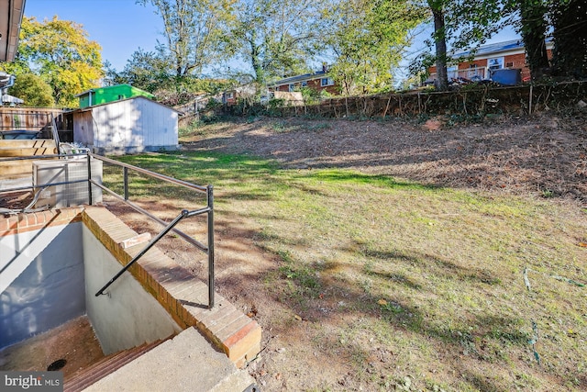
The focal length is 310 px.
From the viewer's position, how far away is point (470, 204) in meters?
4.92

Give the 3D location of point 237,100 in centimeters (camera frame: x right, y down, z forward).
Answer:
(-360, -608, 1967)

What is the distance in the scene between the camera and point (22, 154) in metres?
7.11

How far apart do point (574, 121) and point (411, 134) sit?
12.4 feet

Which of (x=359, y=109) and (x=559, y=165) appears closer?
(x=559, y=165)

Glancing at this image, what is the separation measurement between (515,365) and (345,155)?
292 inches

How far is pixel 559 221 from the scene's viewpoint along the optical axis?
411 centimetres

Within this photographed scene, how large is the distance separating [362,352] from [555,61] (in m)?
12.3

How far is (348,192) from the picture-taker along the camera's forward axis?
18.7 feet

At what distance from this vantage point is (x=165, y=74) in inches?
914

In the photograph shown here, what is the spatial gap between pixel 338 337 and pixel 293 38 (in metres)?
23.4

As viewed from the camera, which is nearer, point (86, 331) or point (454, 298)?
point (454, 298)

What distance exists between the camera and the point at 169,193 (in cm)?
553

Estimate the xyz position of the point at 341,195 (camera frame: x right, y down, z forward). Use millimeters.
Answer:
(862, -16, 5523)

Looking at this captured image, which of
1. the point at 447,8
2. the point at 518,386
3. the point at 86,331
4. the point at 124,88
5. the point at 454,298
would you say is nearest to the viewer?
the point at 518,386

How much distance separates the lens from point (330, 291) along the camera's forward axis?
2588 mm

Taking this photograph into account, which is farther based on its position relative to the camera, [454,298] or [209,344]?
[454,298]

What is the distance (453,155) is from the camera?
7.28 m

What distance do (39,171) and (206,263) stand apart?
8.31ft

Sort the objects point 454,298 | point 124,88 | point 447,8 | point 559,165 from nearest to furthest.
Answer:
point 454,298 → point 559,165 → point 447,8 → point 124,88

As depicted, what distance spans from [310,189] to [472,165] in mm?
3585

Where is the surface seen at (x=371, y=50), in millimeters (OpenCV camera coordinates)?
(4588, -8532, 18047)

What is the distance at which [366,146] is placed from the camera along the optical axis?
30.7ft
